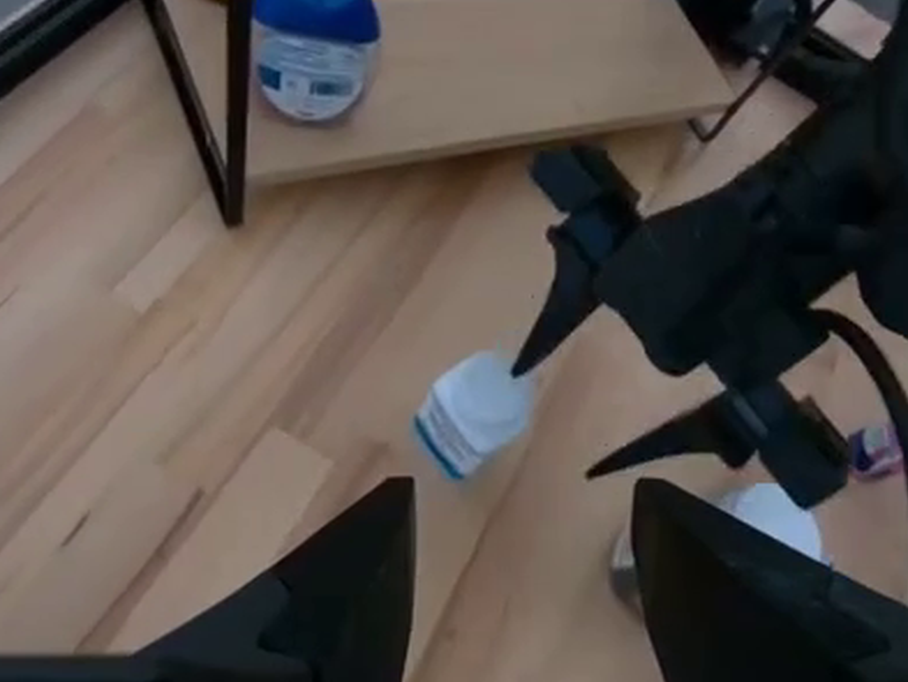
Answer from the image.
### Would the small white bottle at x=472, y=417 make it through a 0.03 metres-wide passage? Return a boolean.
false

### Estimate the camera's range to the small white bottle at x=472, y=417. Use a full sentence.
The small white bottle at x=472, y=417 lies at roughly 37.4 centimetres from the camera.

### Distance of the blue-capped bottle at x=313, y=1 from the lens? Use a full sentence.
From the viewpoint of this photo, the blue-capped bottle at x=313, y=1 is 38.0 centimetres away.

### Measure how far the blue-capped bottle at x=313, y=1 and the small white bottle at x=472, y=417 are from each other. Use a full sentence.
The actual distance between the blue-capped bottle at x=313, y=1 and the small white bottle at x=472, y=417 is close to 22.7 centimetres.

